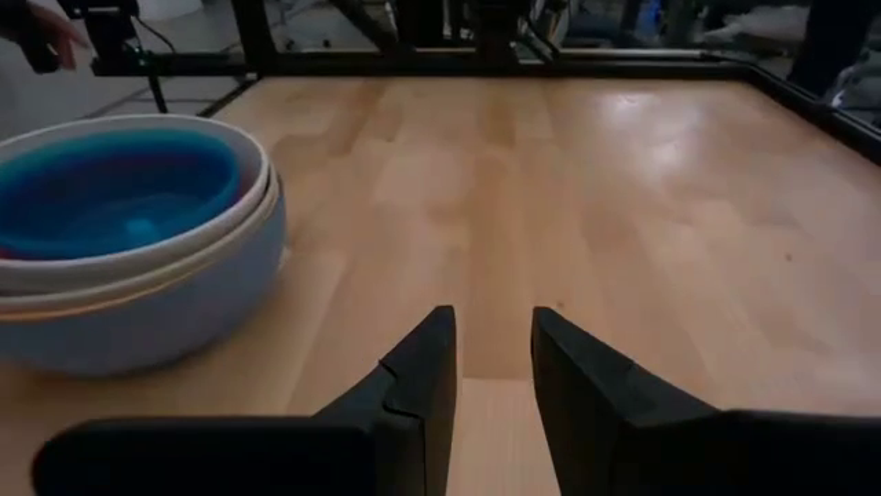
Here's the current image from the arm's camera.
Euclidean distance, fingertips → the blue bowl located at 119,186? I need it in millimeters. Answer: 279 millimetres.
